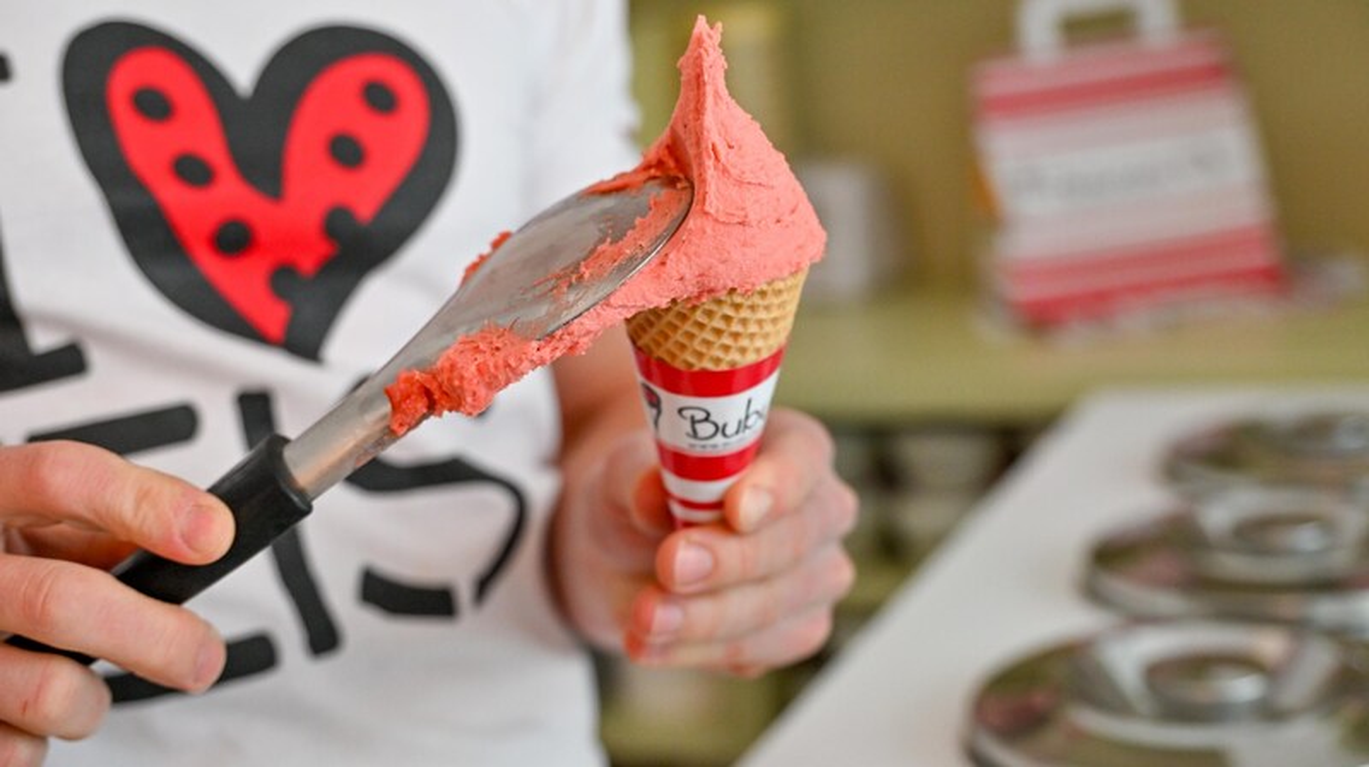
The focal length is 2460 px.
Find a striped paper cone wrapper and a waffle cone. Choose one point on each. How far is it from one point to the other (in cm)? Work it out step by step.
Striped paper cone wrapper: pixel (711, 387), depth ≈ 76.9 cm
Waffle cone: pixel (721, 327), depth ≈ 76.4 cm
Difference in the image plane ≈ 1.9 cm
Depth difference = 76.9 − 76.4 = 0.5 cm
Straight-line distance = √(difference in the image plane² + depth difference²) = √(1.9² + 0.5²) = 2.0 cm
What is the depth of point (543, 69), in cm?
108.5
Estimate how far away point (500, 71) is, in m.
1.026
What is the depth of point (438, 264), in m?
0.997
